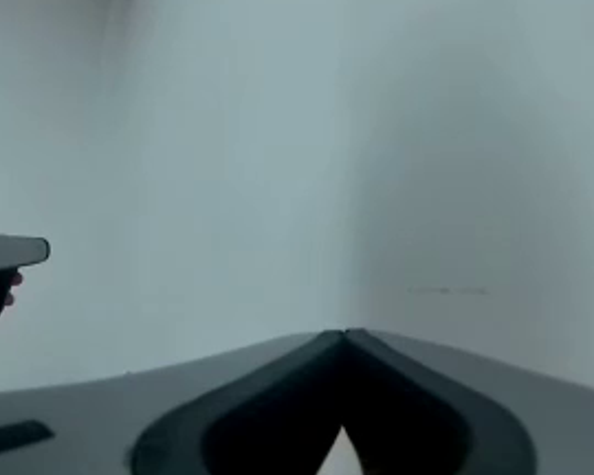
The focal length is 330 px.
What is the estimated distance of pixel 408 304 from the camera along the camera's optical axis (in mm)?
396

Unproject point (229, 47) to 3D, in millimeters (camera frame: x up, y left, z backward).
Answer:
(417, 161, -664)

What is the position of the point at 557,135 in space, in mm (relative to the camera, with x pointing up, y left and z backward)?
(90, -248, -249)

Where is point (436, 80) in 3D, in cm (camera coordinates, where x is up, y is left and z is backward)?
(18.1, -16.2, -33.5)

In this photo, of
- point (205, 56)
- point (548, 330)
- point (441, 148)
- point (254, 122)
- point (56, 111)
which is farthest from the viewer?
point (56, 111)

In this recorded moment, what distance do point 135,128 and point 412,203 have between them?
44.56 inches

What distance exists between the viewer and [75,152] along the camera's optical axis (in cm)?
146.1

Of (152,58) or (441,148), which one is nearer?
(441,148)

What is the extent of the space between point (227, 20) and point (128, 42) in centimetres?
96.3

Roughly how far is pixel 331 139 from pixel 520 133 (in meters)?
0.261

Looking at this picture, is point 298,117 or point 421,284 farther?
point 298,117

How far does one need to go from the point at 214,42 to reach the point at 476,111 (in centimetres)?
66.4

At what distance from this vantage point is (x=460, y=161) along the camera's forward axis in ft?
1.076

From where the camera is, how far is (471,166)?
1.046 ft

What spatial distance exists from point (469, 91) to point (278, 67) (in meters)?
0.358

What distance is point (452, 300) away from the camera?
0.352 m

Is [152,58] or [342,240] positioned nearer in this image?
[342,240]

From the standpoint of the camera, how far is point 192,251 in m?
0.818

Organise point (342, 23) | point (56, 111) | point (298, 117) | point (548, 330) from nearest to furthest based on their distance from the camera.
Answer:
point (548, 330), point (342, 23), point (298, 117), point (56, 111)

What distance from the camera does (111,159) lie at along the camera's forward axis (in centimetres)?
142.1

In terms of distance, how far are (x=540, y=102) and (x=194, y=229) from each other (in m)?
0.742

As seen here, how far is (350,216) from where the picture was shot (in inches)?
17.71

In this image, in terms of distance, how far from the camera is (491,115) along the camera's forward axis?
295 mm
